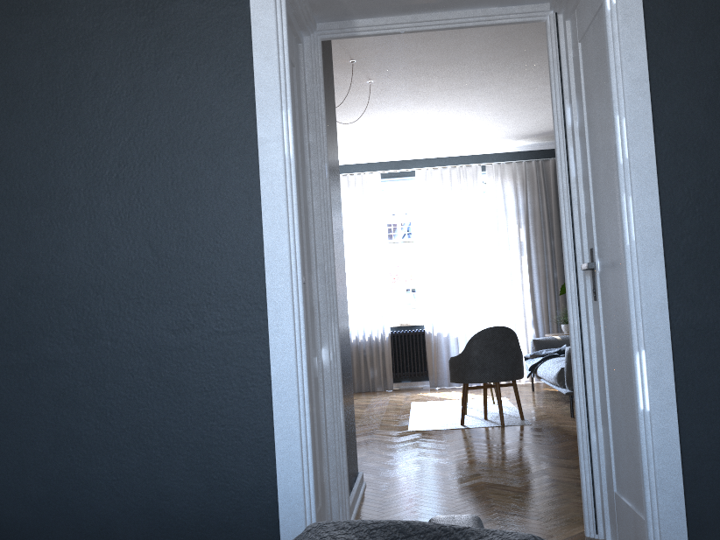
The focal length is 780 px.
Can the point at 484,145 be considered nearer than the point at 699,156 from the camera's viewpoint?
No

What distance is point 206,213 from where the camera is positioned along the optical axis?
2.39 metres

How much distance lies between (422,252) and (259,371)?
755 cm

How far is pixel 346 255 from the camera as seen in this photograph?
9.86 meters

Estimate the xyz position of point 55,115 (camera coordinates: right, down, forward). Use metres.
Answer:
(-0.95, -0.48, 2.45)

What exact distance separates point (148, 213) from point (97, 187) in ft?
0.59

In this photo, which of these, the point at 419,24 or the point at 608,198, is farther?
the point at 419,24

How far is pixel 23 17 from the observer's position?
2477 millimetres

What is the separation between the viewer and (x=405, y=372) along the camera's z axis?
9.78 m

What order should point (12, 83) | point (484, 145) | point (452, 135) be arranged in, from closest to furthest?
point (12, 83)
point (452, 135)
point (484, 145)

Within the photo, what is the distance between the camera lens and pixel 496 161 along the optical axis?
998 centimetres

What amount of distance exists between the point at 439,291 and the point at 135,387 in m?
7.55

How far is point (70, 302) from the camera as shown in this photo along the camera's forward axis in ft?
7.91

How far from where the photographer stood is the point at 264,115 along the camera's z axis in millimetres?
2365

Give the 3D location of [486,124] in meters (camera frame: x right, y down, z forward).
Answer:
(1.41, -1.62, 8.63)

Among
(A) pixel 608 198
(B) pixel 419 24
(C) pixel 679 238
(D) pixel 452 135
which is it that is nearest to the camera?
(C) pixel 679 238

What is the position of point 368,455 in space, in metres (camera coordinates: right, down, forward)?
(0.06, 1.28, 5.35)

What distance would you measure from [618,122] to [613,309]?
789mm

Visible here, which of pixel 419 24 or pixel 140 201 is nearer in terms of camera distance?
pixel 140 201

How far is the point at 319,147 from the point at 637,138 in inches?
56.8

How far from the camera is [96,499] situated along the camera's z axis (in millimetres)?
2374

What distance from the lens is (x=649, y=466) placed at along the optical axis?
2232 millimetres

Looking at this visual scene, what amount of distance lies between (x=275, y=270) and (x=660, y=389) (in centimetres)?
118
